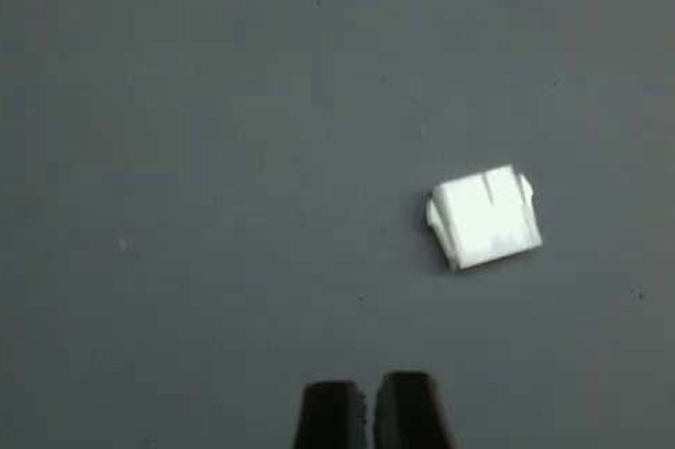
- If each half of the frame held a separate inventory, which half's inventory, right or left, would be missing the white terminal?
- Left.
- If the white terminal were knocked straight sideways toward the closer of the photo's left and right edges, which edge would it head for, right or left?
- Right.
